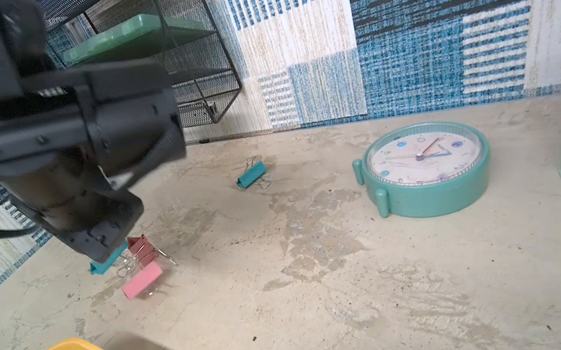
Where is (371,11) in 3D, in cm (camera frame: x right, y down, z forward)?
(13.5, -23.3, 52.4)

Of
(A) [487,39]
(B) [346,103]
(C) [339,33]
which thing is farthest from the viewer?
(B) [346,103]

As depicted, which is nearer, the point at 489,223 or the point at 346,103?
the point at 489,223

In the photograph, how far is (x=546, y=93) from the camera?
19.68 inches

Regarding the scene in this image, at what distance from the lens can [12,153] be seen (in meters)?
0.170

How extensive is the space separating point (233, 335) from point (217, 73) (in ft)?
1.643

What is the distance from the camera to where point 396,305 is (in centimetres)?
28.6

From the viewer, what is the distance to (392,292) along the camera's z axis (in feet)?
0.980

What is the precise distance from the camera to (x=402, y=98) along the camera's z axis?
1.886 ft

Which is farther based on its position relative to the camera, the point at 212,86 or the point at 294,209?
the point at 212,86

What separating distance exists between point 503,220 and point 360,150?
0.703 ft

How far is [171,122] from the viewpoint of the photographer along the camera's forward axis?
0.702 feet

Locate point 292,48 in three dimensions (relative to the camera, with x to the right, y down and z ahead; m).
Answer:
(0.018, -0.214, 0.597)

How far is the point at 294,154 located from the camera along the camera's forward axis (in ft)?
1.845

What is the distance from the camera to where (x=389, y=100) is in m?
0.583

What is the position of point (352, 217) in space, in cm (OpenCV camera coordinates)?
(8.5, 5.0, 39.3)

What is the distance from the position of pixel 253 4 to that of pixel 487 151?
43.2cm

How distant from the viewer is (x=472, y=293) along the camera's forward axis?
0.911 feet

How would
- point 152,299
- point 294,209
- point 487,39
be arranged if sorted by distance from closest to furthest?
point 152,299 → point 294,209 → point 487,39

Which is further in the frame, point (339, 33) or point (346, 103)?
point (346, 103)

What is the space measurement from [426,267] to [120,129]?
289 mm

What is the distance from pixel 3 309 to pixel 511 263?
712 mm

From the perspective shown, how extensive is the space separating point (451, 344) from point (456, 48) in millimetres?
411
